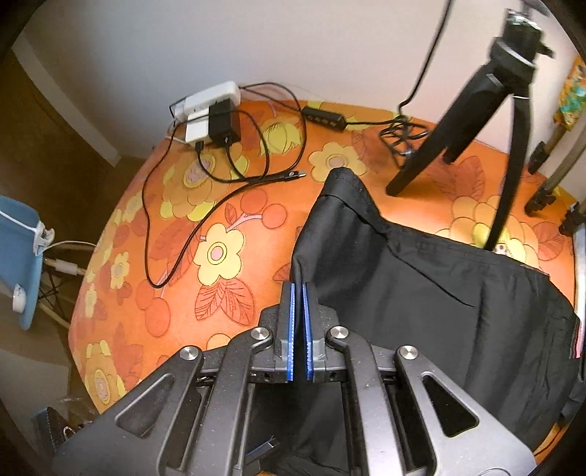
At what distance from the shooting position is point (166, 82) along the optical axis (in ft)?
1.086

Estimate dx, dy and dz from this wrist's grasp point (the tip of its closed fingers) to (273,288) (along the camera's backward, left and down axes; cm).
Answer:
(-7.3, 2.0, 1.2)

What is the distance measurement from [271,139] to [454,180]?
23.7cm

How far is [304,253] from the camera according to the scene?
0.133 metres

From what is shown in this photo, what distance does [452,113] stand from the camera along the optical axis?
10.4 centimetres

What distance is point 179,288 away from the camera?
8.87 inches

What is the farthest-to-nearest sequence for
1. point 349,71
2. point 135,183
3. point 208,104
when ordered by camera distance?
point 135,183 > point 208,104 > point 349,71

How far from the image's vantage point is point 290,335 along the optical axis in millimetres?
77

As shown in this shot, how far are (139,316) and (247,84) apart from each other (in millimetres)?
383

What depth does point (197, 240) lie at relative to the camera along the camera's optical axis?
0.246 meters

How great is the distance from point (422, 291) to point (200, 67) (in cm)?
44.3

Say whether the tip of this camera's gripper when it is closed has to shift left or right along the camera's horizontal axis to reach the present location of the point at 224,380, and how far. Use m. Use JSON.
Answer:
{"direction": "left", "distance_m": 0.021}

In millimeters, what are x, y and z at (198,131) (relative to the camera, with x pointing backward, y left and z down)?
(-288, 142, -153)

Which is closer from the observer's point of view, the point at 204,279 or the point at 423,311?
the point at 423,311

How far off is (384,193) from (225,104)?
0.252 metres

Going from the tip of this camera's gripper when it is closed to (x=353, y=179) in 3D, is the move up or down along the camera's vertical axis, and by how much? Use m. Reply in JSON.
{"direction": "up", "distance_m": 0.076}

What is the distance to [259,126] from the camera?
1.011 feet

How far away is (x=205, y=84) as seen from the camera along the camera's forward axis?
0.325 metres

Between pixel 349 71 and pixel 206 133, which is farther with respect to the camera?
pixel 206 133

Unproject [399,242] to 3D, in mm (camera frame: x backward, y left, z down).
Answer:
(-179, -90, 6)

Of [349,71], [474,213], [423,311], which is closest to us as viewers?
[423,311]

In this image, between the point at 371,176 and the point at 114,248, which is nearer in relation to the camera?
the point at 371,176

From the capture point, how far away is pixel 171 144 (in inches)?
14.29

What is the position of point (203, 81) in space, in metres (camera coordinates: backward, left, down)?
(-0.319, 0.167, -0.280)

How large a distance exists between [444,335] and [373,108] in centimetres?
29.2

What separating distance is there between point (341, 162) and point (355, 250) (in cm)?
12.8

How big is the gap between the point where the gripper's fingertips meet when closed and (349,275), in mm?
45
